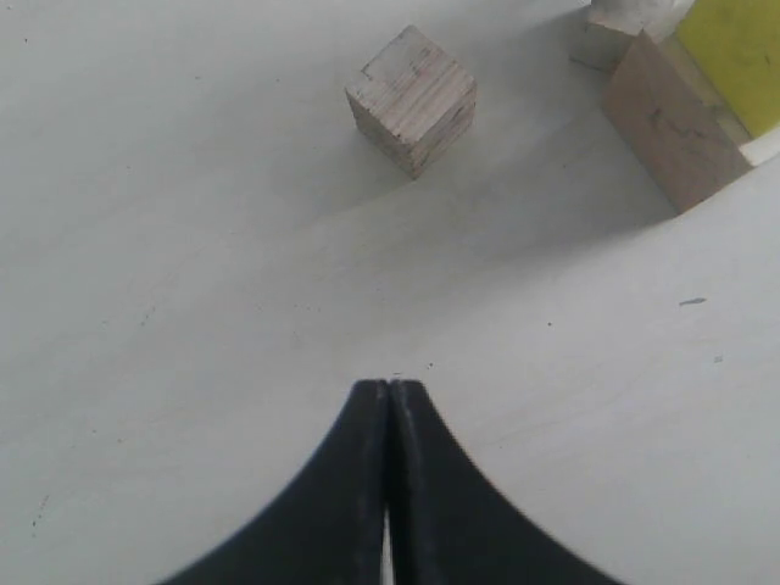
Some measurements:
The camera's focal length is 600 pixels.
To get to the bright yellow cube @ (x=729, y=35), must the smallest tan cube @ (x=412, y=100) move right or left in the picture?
right
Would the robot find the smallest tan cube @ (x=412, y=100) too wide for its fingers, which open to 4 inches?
nope
